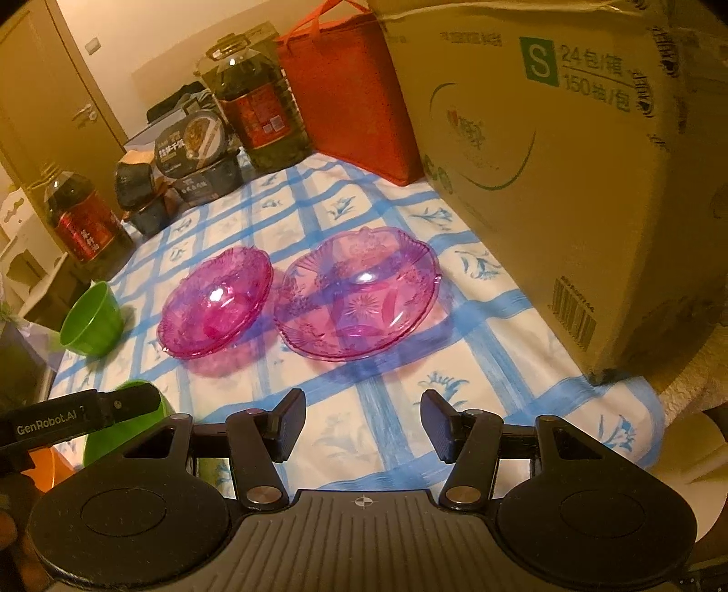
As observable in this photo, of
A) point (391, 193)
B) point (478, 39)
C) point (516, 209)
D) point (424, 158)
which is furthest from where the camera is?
point (391, 193)

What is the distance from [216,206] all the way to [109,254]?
31.1 cm

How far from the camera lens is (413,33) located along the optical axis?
25.3 centimetres

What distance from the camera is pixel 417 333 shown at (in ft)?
1.116

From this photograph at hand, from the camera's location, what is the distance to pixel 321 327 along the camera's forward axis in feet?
1.252

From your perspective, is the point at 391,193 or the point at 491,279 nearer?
the point at 491,279

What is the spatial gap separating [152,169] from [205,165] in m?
0.149

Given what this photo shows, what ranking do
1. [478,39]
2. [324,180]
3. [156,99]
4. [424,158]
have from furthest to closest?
1. [156,99]
2. [324,180]
3. [424,158]
4. [478,39]

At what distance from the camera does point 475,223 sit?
1.282 feet

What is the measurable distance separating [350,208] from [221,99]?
42.3cm

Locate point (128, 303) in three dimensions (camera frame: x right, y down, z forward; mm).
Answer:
(-467, -25, 567)

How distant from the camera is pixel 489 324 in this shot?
31.8 cm

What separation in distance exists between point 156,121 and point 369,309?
3.664ft

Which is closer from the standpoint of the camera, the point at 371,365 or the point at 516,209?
the point at 516,209

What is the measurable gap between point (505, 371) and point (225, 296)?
0.382 meters

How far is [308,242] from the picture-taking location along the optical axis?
491 mm

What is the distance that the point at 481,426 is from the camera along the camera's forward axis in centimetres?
8.5

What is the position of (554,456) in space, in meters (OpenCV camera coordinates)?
(0.045, 0.033, 0.065)

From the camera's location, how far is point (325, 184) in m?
0.592

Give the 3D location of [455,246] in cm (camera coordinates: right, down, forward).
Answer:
(11.2, -8.3, 39.3)

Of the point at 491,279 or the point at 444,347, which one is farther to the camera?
the point at 491,279

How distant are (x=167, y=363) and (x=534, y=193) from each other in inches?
18.84

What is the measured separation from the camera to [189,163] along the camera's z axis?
2.138 ft
